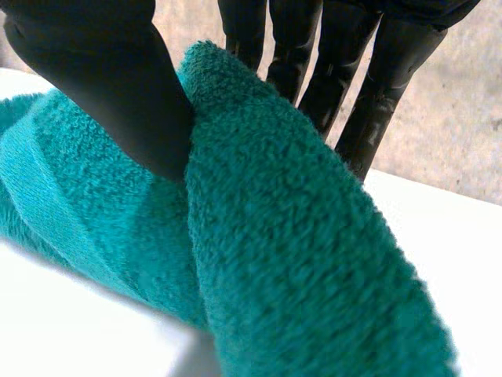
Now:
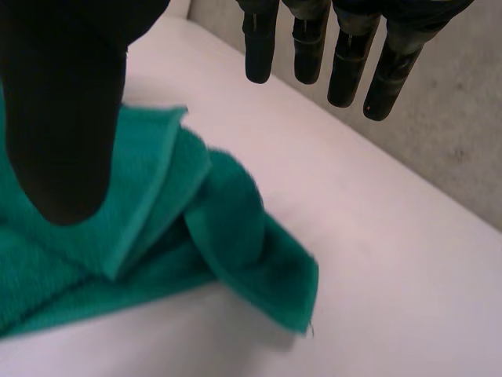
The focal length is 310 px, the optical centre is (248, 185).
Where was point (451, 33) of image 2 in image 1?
out of view
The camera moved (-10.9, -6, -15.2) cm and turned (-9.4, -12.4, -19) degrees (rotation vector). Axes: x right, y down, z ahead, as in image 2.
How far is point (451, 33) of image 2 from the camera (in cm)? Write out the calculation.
Match in image 1: out of view, so can't triangulate
Depth by eye: about 52.4 cm
